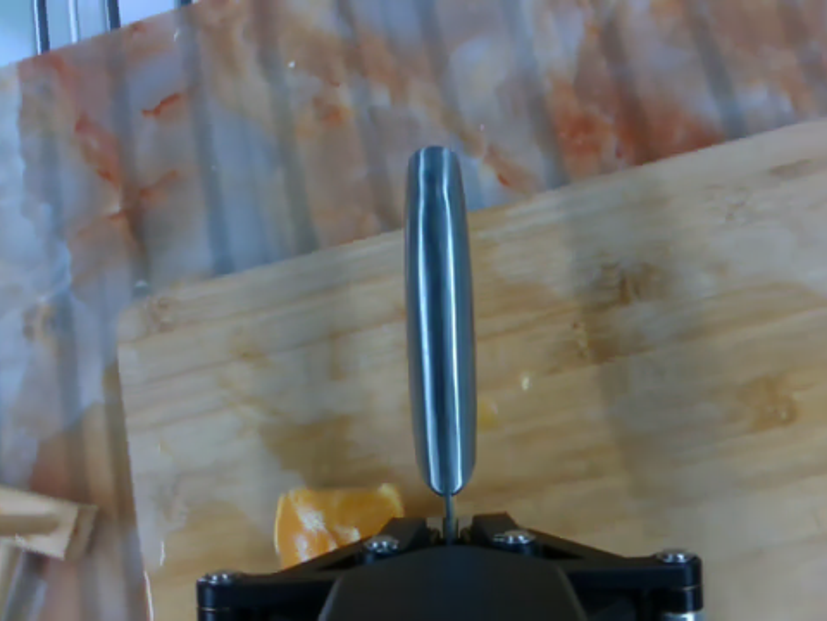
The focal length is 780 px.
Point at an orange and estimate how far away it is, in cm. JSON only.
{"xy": [329, 518], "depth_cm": 28.6}
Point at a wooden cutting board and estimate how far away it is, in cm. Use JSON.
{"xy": [734, 416], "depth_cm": 29.6}
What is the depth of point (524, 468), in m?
0.302
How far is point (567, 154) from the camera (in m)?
0.350
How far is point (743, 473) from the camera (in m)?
0.291
